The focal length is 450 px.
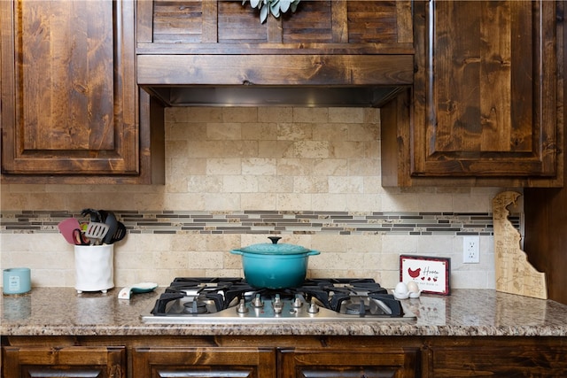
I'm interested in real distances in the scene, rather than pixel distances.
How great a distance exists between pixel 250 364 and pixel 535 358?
3.25ft

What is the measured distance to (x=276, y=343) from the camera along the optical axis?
1556mm

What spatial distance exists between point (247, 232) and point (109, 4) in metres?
1.14

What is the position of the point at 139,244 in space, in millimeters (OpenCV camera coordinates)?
(-690, 267, 2145)

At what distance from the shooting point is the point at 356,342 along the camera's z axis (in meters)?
1.55

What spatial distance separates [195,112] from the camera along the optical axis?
2.14m

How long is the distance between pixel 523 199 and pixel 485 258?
0.33 m

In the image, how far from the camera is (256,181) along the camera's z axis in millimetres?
2146

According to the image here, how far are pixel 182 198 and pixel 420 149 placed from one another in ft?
3.64

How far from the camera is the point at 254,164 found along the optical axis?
7.05 ft

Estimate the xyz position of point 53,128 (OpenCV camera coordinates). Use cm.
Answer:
(-91, -24, 178)

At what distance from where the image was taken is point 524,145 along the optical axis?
1.77 m

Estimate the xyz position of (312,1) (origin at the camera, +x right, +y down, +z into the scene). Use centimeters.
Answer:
(11, -72, 172)

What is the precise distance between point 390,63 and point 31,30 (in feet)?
4.61

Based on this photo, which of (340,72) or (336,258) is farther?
(336,258)

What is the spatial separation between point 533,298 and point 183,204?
1614mm

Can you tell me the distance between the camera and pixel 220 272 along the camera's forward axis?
2152 mm

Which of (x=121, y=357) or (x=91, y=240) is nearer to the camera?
(x=121, y=357)

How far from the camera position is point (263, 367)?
155cm

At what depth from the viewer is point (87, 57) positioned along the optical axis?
177cm
